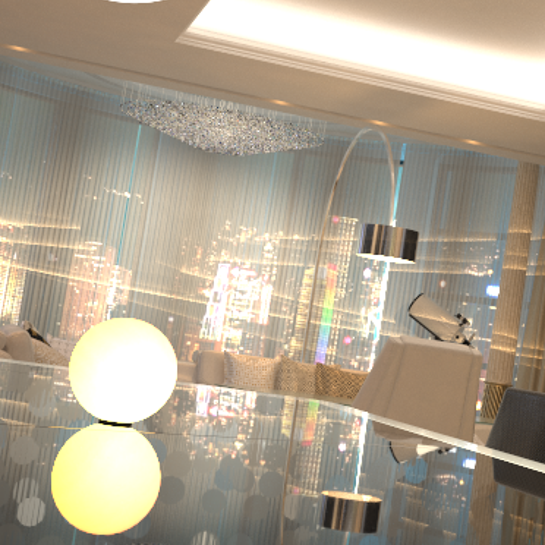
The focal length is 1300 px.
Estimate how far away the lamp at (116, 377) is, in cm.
154.5
